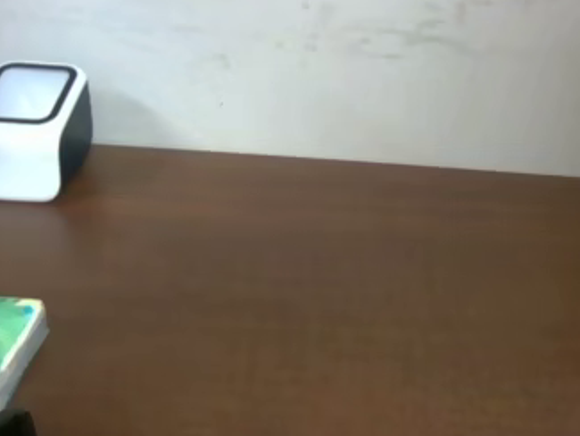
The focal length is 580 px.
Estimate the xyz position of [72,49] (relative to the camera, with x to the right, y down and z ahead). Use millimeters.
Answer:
(-215, -167, 588)

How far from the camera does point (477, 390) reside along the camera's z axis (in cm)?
33.6

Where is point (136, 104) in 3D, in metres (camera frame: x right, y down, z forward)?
(-0.158, -0.117, 0.612)

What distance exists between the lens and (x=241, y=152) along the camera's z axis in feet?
2.076

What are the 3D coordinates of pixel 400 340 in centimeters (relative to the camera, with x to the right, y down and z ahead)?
(7.3, 8.0, 37.4)

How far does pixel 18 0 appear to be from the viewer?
0.568 meters

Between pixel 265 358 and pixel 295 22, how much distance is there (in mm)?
346

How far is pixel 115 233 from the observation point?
47.2 centimetres

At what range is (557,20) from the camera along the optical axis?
1.794 feet

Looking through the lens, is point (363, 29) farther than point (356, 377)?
Yes

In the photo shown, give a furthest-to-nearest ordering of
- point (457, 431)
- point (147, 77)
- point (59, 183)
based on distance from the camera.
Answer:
point (147, 77), point (59, 183), point (457, 431)

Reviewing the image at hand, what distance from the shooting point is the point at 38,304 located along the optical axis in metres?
0.345

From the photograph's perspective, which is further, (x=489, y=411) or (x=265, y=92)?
(x=265, y=92)

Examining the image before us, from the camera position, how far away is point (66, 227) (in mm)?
477

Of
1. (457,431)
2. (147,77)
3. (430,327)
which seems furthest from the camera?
(147,77)

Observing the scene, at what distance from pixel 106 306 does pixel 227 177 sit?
22.1 centimetres

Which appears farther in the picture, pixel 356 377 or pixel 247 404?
pixel 356 377

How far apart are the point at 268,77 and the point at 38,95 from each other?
21.4 centimetres

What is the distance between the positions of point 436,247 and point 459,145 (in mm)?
181

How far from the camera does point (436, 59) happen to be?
0.572 meters

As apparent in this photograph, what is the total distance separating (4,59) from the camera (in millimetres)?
597

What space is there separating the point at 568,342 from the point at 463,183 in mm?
251

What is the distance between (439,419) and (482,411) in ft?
0.090
